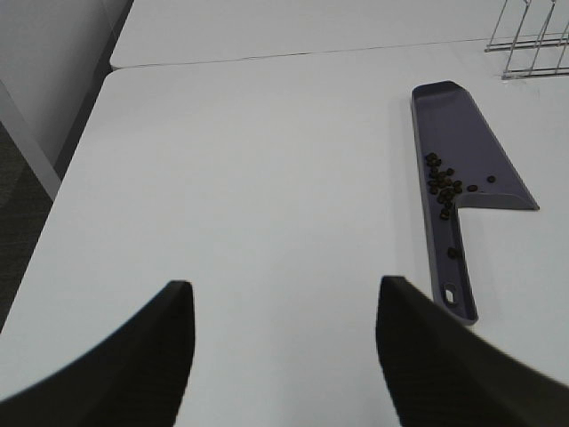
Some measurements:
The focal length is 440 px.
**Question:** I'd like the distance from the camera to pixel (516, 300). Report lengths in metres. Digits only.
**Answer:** 0.379

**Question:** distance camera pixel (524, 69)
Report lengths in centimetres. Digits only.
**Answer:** 60.7

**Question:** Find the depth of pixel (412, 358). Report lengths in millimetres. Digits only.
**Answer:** 96

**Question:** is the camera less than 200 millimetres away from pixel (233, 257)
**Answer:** no

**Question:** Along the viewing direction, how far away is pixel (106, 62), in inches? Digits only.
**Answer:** 30.7

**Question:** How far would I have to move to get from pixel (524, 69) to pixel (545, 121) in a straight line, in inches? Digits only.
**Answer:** 4.4

